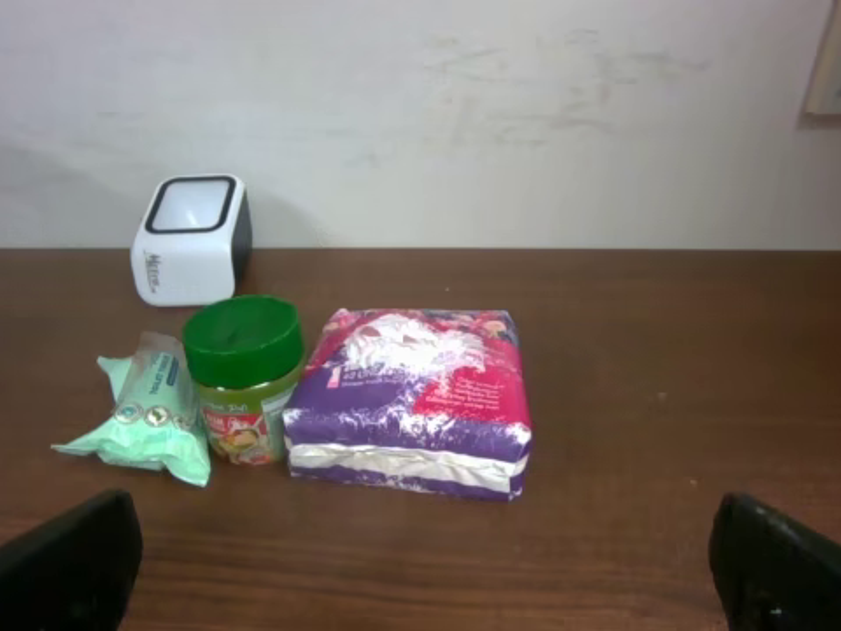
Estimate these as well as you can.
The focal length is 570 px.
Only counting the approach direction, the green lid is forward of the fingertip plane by twenty centimetres.
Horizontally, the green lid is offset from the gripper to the left.
